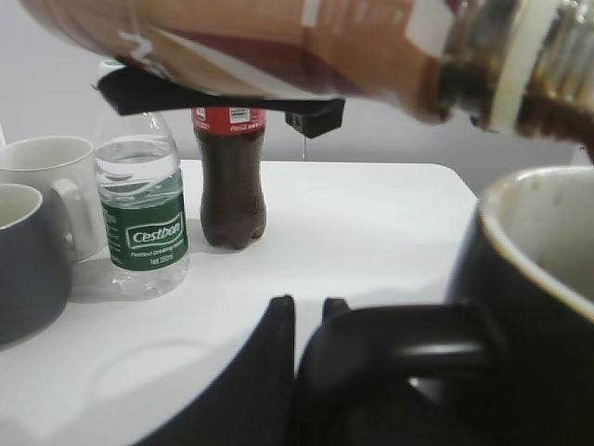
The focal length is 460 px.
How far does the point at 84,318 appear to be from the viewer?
1.109ft

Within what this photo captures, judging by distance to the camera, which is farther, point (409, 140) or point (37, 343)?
point (409, 140)

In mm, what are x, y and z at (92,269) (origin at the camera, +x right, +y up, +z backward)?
(-174, -53, -390)

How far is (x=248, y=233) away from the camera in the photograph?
423 millimetres

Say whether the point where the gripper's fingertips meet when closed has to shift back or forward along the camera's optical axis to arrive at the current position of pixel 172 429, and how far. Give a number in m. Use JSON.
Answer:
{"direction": "back", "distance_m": 0.056}

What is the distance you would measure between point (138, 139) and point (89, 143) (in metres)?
0.126

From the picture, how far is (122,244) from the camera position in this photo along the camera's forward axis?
1.107 ft

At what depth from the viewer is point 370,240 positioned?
1.472ft

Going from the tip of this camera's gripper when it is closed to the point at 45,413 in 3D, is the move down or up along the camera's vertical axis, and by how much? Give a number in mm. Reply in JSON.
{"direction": "down", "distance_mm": 84}

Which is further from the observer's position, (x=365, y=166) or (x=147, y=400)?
(x=365, y=166)

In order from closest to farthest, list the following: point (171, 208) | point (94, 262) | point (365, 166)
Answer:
point (171, 208), point (94, 262), point (365, 166)

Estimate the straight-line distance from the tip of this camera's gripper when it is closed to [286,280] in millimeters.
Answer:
268

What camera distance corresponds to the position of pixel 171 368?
298mm

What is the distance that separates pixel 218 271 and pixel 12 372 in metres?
0.160

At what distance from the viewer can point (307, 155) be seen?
0.648 m

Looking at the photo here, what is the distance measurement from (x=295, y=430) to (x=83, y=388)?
252 mm

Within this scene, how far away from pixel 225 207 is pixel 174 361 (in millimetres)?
146

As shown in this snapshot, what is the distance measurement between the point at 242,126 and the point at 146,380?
201 millimetres

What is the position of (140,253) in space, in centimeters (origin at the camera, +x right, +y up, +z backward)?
(-11.7, -3.4, -34.1)

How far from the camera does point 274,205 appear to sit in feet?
1.669

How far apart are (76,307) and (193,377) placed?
0.120 metres

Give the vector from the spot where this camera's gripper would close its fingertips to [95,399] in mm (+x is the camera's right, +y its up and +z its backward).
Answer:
(-124, -79, -156)

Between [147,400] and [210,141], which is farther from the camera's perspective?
[210,141]

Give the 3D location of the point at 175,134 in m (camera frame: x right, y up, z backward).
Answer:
(-0.166, 0.100, -0.626)

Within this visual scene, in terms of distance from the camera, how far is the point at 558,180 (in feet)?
0.318

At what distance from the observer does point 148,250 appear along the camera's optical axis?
34.2 centimetres

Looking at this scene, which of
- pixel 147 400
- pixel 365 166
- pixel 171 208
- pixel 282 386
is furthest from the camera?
pixel 365 166
